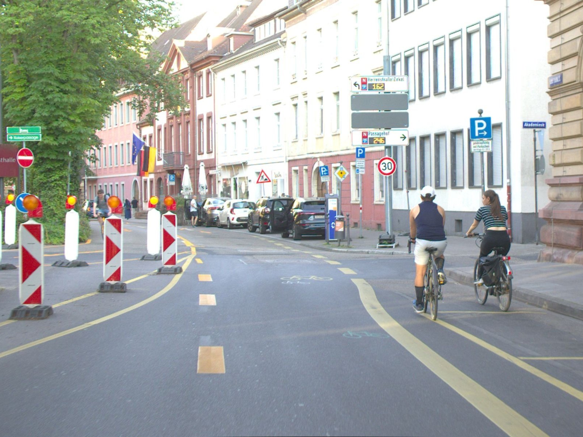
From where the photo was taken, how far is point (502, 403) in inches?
365

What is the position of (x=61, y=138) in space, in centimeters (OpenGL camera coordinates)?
(-725, 248, -3940)

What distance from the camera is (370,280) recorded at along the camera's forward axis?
22880 millimetres

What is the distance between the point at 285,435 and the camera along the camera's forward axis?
7972mm

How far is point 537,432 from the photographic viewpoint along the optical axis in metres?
8.14

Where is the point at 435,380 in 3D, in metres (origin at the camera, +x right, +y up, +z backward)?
(1.22, -1.36, -10.49)

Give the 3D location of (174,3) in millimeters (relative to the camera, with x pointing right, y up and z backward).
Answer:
(-3735, 6815, -39837)

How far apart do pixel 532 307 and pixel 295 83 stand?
52.3 meters

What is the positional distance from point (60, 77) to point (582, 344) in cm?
2844

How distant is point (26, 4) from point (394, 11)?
18002 millimetres

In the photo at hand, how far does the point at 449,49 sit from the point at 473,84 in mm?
3313

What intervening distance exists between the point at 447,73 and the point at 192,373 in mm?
36599

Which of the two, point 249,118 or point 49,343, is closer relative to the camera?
point 49,343

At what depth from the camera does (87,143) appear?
3971cm

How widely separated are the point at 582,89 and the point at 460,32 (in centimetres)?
2008

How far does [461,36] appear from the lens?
44.5m

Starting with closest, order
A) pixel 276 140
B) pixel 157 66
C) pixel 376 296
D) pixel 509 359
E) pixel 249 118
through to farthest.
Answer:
pixel 509 359 < pixel 376 296 < pixel 157 66 < pixel 276 140 < pixel 249 118

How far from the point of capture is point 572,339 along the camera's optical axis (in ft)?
44.9

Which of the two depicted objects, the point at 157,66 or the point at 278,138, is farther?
the point at 278,138

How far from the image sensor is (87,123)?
4019 centimetres

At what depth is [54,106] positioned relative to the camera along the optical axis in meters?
39.3

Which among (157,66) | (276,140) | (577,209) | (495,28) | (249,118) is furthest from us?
(249,118)

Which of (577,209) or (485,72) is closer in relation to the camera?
(577,209)
